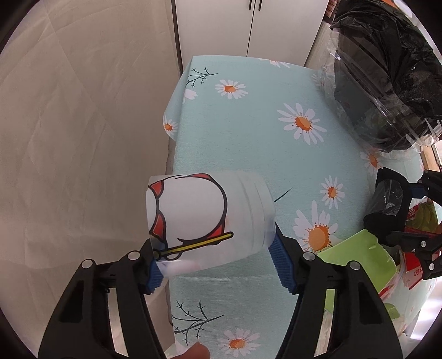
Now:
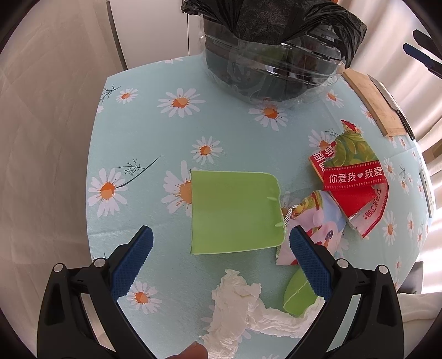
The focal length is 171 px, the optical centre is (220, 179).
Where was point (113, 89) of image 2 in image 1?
[208, 74]
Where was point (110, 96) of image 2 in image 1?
[205, 82]
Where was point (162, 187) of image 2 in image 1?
[291, 229]
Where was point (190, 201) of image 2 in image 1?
[317, 248]
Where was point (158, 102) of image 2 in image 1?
[277, 113]
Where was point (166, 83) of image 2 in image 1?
[281, 91]
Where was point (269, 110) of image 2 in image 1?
[372, 157]
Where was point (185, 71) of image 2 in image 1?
[297, 83]
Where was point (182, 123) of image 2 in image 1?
[310, 152]
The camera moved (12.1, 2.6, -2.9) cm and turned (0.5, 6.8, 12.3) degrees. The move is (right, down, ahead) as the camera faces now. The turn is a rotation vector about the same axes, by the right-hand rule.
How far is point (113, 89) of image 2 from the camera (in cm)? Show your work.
Same point in image 1: (208, 74)
Lens distortion: too large to triangulate
Estimated depth: about 23.2 cm
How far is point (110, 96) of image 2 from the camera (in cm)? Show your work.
Same point in image 1: (205, 82)
Lens distortion: too large to triangulate
Estimated depth: about 22.5 cm
